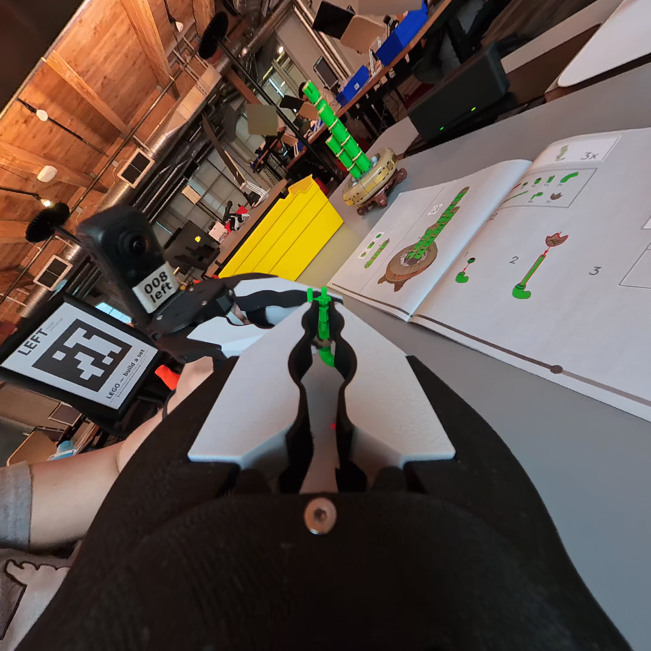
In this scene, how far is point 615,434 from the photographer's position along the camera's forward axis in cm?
10.9

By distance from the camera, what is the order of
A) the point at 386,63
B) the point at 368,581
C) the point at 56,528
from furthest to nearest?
the point at 386,63 > the point at 56,528 > the point at 368,581

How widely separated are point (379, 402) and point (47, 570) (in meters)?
0.428

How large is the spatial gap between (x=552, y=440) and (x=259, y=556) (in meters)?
0.136

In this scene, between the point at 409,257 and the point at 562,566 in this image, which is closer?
the point at 562,566

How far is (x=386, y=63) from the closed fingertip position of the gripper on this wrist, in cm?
239.3

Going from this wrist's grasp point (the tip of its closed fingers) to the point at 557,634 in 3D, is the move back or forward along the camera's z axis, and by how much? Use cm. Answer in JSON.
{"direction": "back", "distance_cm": 11.5}

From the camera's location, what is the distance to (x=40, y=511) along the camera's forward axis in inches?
12.33

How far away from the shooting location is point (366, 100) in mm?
2438

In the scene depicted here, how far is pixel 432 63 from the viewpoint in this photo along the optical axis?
6.853ft

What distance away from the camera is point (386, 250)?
13.35 inches

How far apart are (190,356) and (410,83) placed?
4593mm

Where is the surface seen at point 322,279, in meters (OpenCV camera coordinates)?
(-0.004, -0.074, 0.439)

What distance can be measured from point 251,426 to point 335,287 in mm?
323

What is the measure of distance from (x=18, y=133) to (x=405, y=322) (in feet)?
18.754

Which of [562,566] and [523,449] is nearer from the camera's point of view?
[562,566]

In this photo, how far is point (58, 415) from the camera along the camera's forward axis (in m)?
3.750

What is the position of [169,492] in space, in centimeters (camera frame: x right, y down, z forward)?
(-3.3, 3.5, 5.8)

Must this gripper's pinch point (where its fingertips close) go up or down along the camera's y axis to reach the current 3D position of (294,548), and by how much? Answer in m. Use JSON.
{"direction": "down", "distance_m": 0.051}

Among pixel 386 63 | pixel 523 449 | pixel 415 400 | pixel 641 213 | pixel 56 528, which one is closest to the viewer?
pixel 415 400

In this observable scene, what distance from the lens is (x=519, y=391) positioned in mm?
142

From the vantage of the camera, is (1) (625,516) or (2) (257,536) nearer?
(2) (257,536)

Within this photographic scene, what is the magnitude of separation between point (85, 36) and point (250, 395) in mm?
5706

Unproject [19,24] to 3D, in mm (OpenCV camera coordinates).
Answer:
(-2022, -1988, 1807)

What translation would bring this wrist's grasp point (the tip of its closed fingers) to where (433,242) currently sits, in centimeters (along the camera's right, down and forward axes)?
(10.7, -6.8, 11.5)

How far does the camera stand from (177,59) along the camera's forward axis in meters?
4.977

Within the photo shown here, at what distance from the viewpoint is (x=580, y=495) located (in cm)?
10.6
